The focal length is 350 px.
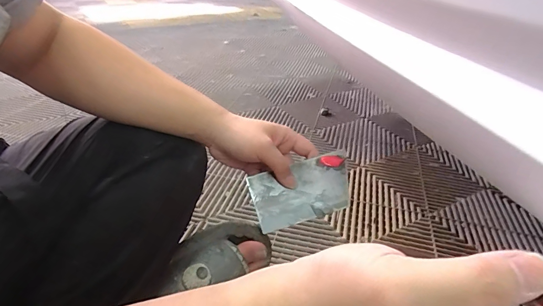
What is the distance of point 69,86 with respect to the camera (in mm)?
413

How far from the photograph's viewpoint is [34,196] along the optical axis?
37.8cm

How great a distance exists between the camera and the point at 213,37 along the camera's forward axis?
1859 mm

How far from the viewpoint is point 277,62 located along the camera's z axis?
161.7 cm

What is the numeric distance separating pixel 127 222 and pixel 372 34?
34.7 centimetres

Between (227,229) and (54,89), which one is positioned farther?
(227,229)

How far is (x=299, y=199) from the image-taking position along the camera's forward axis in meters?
0.44

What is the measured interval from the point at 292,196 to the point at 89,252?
241mm

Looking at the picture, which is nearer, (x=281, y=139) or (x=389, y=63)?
(x=389, y=63)

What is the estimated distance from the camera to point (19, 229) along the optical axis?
0.36 metres

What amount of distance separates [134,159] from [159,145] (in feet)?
0.12

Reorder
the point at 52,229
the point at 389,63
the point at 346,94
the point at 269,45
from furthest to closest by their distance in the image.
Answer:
the point at 269,45, the point at 346,94, the point at 52,229, the point at 389,63

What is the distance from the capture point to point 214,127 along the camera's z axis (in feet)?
1.40

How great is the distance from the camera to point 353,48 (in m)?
0.39

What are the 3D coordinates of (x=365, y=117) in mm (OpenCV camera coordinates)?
(303, -114, 1128)

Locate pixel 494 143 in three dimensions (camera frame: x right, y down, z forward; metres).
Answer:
(0.141, -0.006, 0.222)

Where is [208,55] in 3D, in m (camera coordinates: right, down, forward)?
(-0.295, -0.458, 1.651)

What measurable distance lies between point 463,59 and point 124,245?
15.29 inches

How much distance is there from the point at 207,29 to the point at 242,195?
4.928ft

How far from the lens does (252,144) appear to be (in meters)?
0.42

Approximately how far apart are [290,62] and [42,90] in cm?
130.0

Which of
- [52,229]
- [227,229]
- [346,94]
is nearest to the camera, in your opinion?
[52,229]

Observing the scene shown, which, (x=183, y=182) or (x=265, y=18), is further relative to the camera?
(x=265, y=18)
